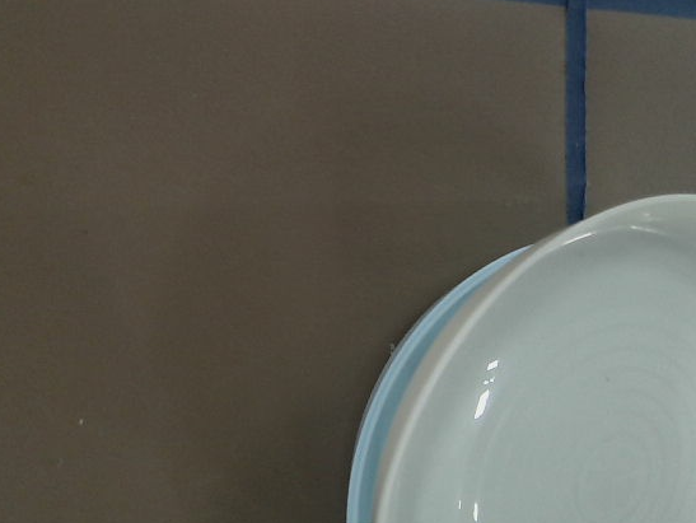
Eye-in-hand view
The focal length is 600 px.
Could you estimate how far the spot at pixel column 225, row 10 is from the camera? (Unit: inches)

7.7 in.

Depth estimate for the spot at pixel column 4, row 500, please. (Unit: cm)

18.1 cm from the camera.

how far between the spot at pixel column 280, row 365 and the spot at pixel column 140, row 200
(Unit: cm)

approx 7.2 cm

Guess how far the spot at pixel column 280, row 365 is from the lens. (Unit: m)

The spot at pixel column 280, row 365 sits about 0.207 m away.

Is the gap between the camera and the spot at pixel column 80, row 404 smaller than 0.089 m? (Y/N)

N

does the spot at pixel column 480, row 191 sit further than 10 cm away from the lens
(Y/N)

Y

